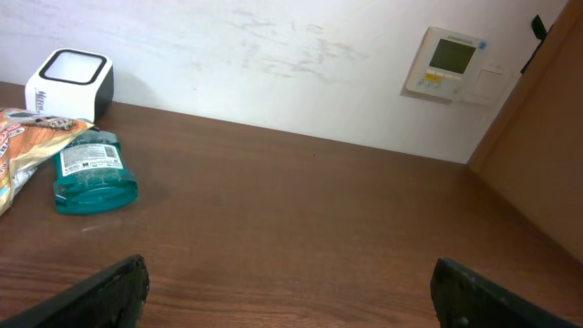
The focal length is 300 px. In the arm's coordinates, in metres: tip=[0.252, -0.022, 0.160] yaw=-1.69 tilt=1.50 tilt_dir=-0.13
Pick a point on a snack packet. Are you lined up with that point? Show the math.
Snack packet: at (37, 135)
Where the gripper would land if it went straight down: below the picture
Gap right in the picture ≈ -0.255 m
Gap up in the picture ≈ 0.220 m
Picture right, in the arm's axes = (cos(yaw), sin(yaw)) = (cos(-1.69), sin(-1.69)) = (-0.119, -0.993)
Picture up, in the arm's axes = (-sin(yaw), cos(yaw)) = (0.993, -0.119)
Move = gap right · picture right + gap up · picture up = -0.255 · (-0.119, -0.993) + 0.220 · (0.993, -0.119) = (0.249, 0.227) m
Goal = tip + move = (0.252, -0.022) + (0.249, 0.227) = (0.501, 0.205) m
Distance to move = √(0.249² + 0.227²) = 0.337 m
Lined up (within 0.02 m)? 0.337 ≥ 0.02, so no
